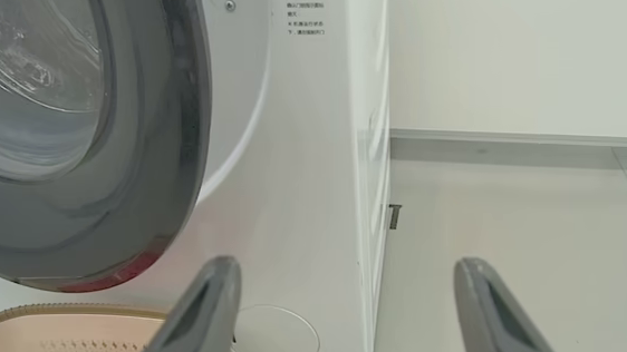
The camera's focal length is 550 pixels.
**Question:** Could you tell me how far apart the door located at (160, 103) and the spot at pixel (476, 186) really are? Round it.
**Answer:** 78 cm

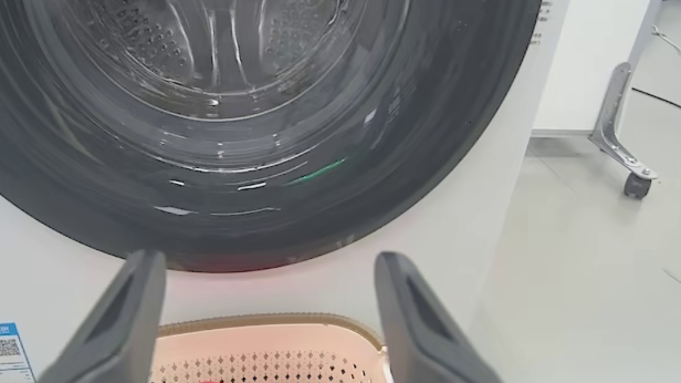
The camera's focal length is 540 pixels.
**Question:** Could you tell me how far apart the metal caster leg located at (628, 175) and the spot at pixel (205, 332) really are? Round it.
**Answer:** 102 cm

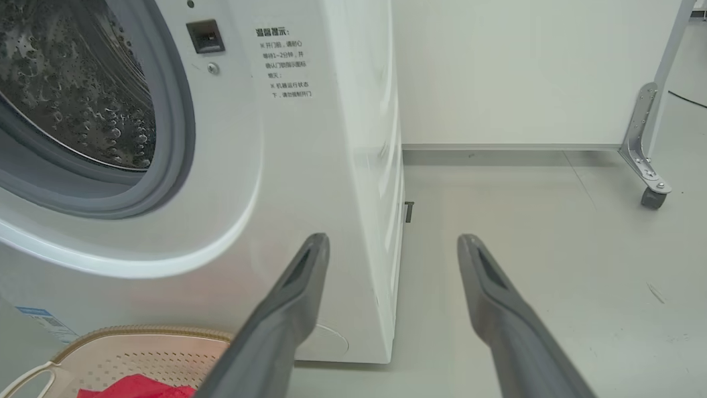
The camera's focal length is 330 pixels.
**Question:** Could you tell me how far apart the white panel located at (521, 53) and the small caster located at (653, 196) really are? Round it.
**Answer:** 41 cm

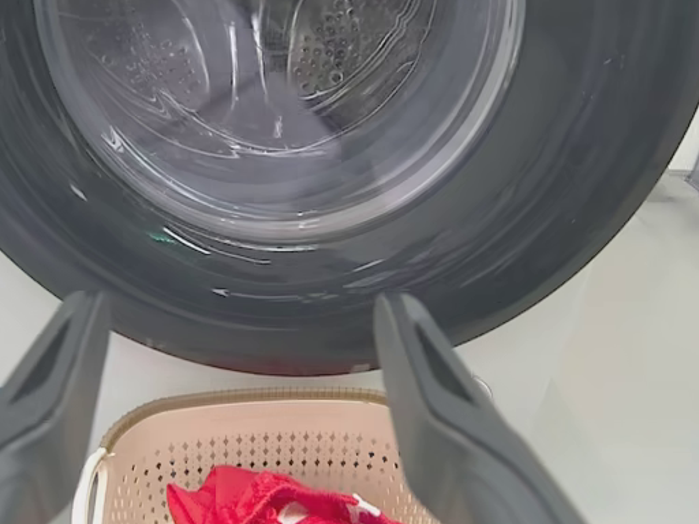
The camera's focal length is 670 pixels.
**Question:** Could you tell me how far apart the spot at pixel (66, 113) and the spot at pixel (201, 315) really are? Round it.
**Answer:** 17 cm

